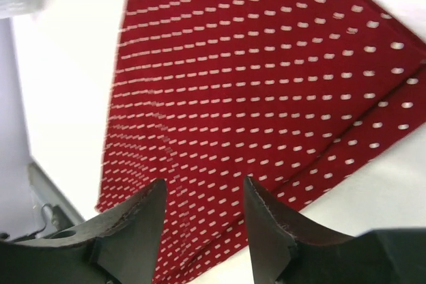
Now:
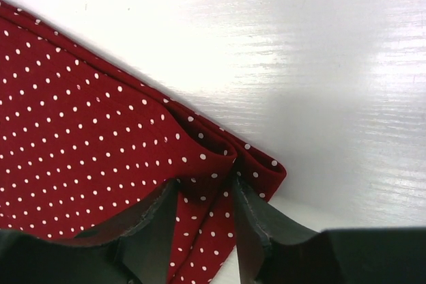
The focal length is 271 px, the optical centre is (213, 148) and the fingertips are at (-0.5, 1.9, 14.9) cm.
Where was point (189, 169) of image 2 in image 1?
[372, 60]
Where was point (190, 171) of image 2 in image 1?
[373, 62]
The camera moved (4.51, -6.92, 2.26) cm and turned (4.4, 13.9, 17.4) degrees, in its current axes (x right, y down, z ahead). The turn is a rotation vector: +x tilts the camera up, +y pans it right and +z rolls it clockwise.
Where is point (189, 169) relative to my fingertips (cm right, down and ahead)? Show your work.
Same point in image 1: (372, 60)
Lens distortion: small
Corrected for the turn = (372, 60) rotated by (-4.4, -13.9, -17.4) degrees = (266, 60)
Disparity in y = 60 - 169 = -109 px
Pixels from centre = 60 - 148 = -88 px
Depth = (focal length * move down - pixels from centre * move ahead) / disparity = (271 * (-6.92) - (-88) * 2.26) / (-109) = (-1875.32 - (-198.88)) / (-109) = -1676.44 / (-109) = 15.4 cm
Right of the camera = (x - centre x) * depth / focal length = (189 - 213) * 15.4 / 271 = -1.4 cm
Down from the camera = (y - centre y) * depth / focal length = (169 - 148) * 15.4 / 271 = 1.2 cm
From the fingertips = (right, down, depth) - fingertips = (-1.4, 1.2, 15.4) - (-0.5, 1.9, 14.9) = (-0.9, -0.7, 0.5) cm
If I closed now, would that point be between the fingertips? maybe
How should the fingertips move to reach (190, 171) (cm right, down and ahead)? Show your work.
Same point in image 1: (373, 62)
Lens distortion: small
Corrected for the turn = (373, 62) rotated by (-4.4, -13.9, -17.4) degrees = (267, 61)
Disparity in y = 61 - 171 = -110 px
Pixels from centre = 61 - 148 = -87 px
Depth = (focal length * move down - pixels from centre * move ahead) / disparity = (271 * (-6.92) - (-87) * 2.26) / (-110) = (-1875.32 - (-196.62)) / (-110) = -1678.7 / (-110) = 15.3 cm
Right of the camera = (x - centre x) * depth / focal length = (190 - 213) * 15.3 / 271 = -1.3 cm
Down from the camera = (y - centre y) * depth / focal length = (171 - 148) * 15.3 / 271 = 1.3 cm
From the fingertips = (right, down, depth) - fingertips = (-1.3, 1.3, 15.3) - (-0.5, 1.9, 14.9) = (-0.8, -0.6, 0.4) cm
If I closed now, would that point be between the fingertips? maybe
